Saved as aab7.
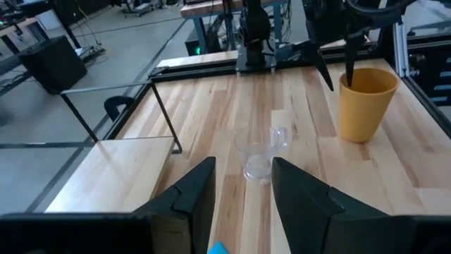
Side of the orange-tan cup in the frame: right.
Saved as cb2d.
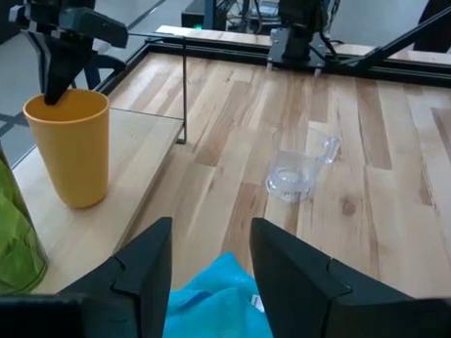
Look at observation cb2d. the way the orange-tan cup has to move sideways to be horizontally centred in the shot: right.
